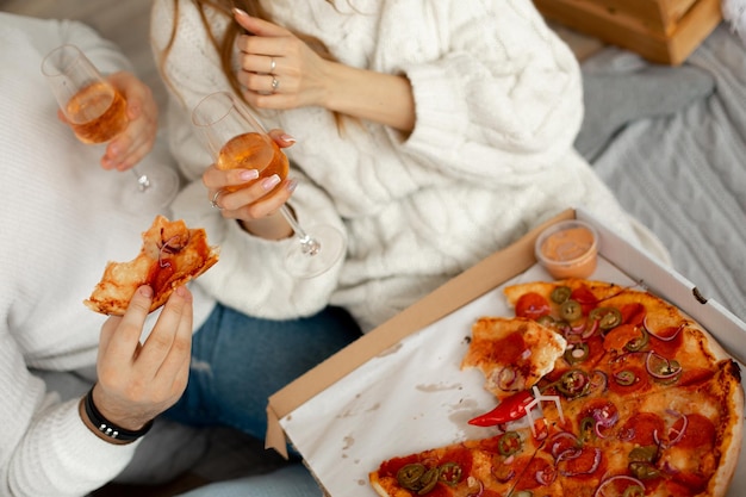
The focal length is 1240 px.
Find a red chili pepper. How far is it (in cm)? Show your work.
Position in the image: (505, 410)
Edge pixels: (468, 423), (533, 396)
Span in the image = sqrt((533 - 468)^2 + (423 - 396)^2) = 70 px
Real span: about 6.8 cm
Depth = focal length * real span / span in the image = 1240 * 6.8 / 70 = 120.5 cm
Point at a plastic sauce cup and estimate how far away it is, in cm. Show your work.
Position in the image: (569, 249)
Edge pixels: (534, 249), (597, 248)
Span in the image = sqrt((597 - 534)^2 + (249 - 248)^2) = 63 px
Real span: about 6.7 cm
Depth = focal length * real span / span in the image = 1240 * 6.7 / 63 = 131.9 cm
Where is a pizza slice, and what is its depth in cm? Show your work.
Position in the image: (155, 267)
Edge pixels: (88, 306), (206, 236)
Span in the image = sqrt((206 - 88)^2 + (306 - 236)^2) = 137 px
Real span: about 13.8 cm
Depth = focal length * real span / span in the image = 1240 * 13.8 / 137 = 124.9 cm
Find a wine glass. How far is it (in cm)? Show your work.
Position in the image: (268, 161)
Edge pixels: (206, 97), (328, 268)
Span in the image = sqrt((328 - 206)^2 + (268 - 97)^2) = 210 px
Real span: about 21.0 cm
Depth = focal length * real span / span in the image = 1240 * 21.0 / 210 = 124.0 cm
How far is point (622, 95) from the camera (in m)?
1.755
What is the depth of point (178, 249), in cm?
126.1
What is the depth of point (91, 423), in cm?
128.2
